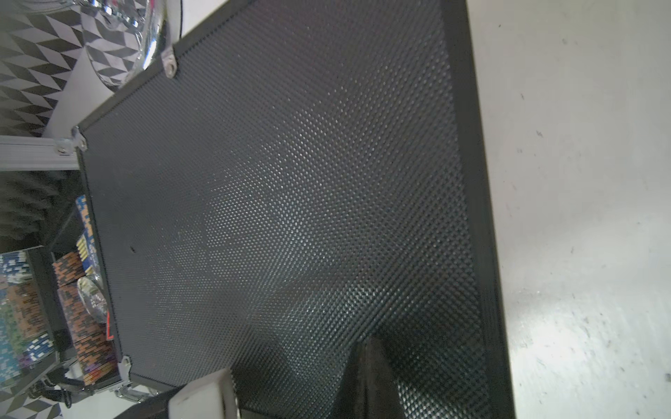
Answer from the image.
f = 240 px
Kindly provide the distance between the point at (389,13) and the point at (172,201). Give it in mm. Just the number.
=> 148
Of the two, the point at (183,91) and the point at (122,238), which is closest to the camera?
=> point at (183,91)
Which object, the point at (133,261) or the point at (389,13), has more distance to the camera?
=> point at (133,261)
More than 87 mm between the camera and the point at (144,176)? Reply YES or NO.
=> YES.
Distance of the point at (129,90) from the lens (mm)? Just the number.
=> 155
